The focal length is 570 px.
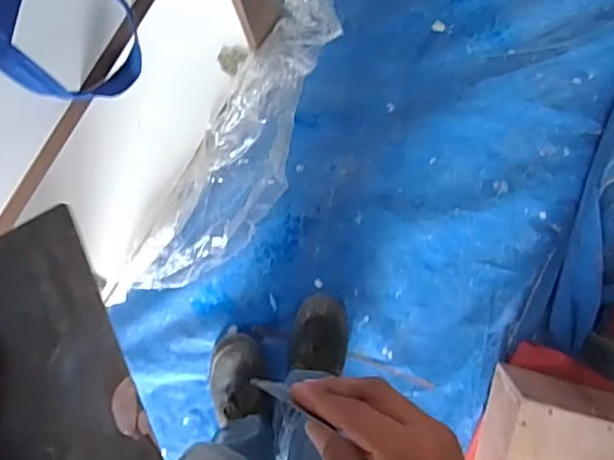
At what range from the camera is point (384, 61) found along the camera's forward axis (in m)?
1.147

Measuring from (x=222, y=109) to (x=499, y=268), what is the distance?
654 mm

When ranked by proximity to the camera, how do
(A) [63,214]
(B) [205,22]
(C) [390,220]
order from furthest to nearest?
(C) [390,220] → (B) [205,22] → (A) [63,214]

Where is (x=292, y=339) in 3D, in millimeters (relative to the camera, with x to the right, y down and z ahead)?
(-28, 211, 1172)

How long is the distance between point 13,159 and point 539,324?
3.412 feet

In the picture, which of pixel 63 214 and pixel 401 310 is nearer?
pixel 63 214

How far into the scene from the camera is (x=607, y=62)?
3.780 ft

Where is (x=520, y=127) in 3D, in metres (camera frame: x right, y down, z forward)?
(0.451, -0.221, 1.174)

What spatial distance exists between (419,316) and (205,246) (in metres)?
0.462

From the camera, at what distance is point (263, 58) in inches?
43.10

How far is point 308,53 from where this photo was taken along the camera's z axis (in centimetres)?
111.2

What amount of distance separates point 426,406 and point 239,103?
0.716 metres

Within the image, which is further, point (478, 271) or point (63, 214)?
point (478, 271)

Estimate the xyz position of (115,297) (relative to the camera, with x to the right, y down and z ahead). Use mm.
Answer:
(-384, 129, 1170)

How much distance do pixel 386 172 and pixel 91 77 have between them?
752 millimetres

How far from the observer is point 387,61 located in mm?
1148

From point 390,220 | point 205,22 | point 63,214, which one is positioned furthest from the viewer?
point 390,220

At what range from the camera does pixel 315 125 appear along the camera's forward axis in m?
1.155

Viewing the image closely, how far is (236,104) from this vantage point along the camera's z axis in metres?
1.096

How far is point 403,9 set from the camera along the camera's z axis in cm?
113.7

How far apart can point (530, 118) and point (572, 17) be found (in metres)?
0.231

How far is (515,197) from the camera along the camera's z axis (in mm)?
1183
